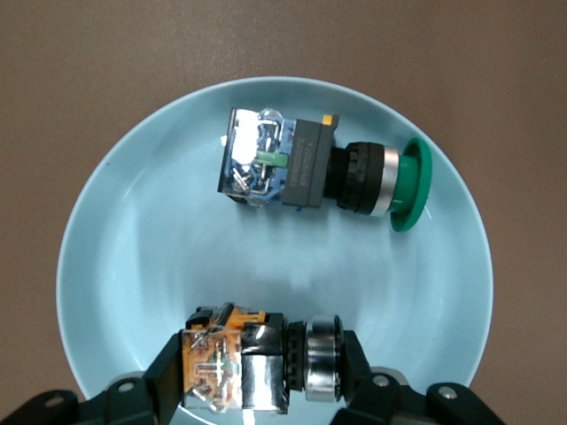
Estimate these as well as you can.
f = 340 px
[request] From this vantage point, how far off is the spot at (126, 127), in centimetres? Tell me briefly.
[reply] Approximately 15.9 centimetres.
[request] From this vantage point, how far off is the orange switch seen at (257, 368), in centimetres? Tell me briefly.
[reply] Approximately 13.3 centimetres.
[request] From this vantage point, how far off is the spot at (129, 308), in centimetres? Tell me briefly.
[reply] Approximately 16.2 centimetres.
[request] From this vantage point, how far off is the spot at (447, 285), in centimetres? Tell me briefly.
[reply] Approximately 15.8 centimetres.
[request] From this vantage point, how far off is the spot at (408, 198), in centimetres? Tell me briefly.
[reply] Approximately 13.2 centimetres.
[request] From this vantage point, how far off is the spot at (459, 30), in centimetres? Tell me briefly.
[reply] Approximately 15.6 centimetres.
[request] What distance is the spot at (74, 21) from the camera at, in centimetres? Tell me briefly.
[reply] Around 15.4 centimetres.
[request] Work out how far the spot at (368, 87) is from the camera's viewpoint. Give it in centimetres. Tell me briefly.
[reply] Looks like 15.8 centimetres.
